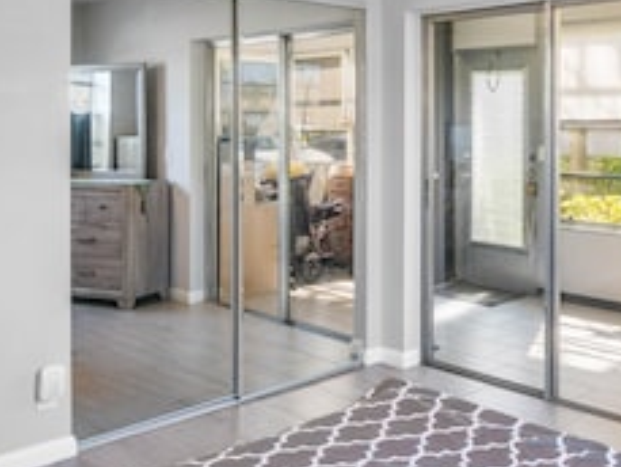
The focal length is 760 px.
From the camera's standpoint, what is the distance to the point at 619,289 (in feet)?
17.2

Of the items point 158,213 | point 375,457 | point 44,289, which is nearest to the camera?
point 375,457

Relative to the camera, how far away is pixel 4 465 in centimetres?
370

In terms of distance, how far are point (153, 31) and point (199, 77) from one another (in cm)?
34

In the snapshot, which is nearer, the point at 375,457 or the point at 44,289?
the point at 375,457

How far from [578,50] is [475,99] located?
1.56 metres

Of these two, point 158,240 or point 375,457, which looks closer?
point 375,457

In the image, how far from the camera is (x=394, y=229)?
4.61m

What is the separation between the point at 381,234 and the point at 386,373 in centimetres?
78

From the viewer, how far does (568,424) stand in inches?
144

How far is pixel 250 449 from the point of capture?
2.23m

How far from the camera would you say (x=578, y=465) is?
1.88 metres

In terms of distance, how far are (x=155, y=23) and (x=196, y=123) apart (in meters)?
0.56

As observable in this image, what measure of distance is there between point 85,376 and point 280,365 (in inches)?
38.1

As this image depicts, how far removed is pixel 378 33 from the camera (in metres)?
4.53

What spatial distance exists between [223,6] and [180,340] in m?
1.76

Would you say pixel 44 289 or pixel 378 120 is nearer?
pixel 44 289

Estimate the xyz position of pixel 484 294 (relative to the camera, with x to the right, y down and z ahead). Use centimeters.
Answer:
(104, 37, 458)

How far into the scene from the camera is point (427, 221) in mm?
4530

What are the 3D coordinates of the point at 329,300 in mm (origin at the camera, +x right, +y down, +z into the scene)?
(152, 377, 4812)

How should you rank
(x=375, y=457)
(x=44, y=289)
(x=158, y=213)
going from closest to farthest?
(x=375, y=457) → (x=44, y=289) → (x=158, y=213)

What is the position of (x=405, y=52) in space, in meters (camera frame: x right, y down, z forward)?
(0.54, -1.05, 4.39)

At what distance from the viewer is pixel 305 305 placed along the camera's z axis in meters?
4.79
